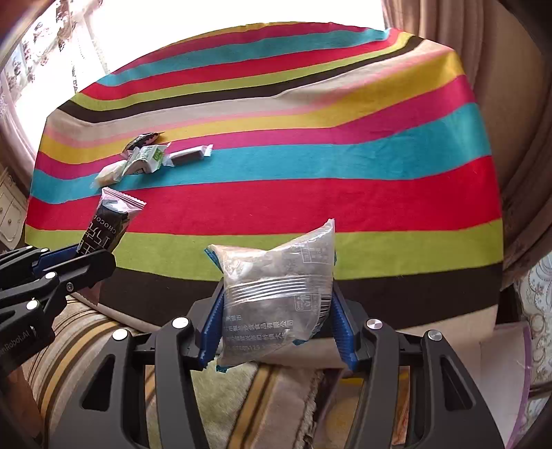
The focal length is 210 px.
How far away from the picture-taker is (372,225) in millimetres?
179

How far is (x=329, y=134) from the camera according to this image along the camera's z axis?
0.263 m

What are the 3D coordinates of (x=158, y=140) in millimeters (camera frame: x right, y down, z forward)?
(-209, -158, 309)

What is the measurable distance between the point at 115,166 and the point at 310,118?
315 mm

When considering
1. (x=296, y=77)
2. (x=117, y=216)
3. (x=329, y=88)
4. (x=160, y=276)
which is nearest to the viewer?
(x=117, y=216)

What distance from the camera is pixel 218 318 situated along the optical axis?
3.47 inches

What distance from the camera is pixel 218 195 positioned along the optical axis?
0.216 meters

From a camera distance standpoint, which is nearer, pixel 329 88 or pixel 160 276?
pixel 160 276

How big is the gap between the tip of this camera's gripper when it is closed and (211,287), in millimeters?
63

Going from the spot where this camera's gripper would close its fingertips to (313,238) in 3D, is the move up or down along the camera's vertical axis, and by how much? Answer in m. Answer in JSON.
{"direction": "up", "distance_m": 0.032}

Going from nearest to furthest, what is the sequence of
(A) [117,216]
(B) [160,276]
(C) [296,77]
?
1. (A) [117,216]
2. (B) [160,276]
3. (C) [296,77]

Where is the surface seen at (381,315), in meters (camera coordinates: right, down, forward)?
(0.078, 0.064, 0.136)

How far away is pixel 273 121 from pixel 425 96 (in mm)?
226

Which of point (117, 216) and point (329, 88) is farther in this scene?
point (329, 88)

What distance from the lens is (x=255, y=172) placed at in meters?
0.230

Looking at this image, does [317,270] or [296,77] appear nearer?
[317,270]

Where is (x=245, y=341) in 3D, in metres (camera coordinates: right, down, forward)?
(-0.014, 0.049, 0.084)

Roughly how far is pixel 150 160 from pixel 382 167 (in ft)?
0.959

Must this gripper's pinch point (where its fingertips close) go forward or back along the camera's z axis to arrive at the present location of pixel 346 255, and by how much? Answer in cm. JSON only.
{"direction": "forward", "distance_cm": 3.7}

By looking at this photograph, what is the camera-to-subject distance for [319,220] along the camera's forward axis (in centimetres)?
18.7

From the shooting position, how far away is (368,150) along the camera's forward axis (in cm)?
23.3

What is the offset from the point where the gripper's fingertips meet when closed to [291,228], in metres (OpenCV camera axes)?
(0.011, -0.038, 0.056)

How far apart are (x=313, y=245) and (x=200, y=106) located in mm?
395

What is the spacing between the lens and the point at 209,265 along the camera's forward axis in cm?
17.3

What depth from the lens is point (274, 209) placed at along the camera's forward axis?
199 mm

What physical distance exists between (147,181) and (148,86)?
37.5 cm

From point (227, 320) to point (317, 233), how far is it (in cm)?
6.3
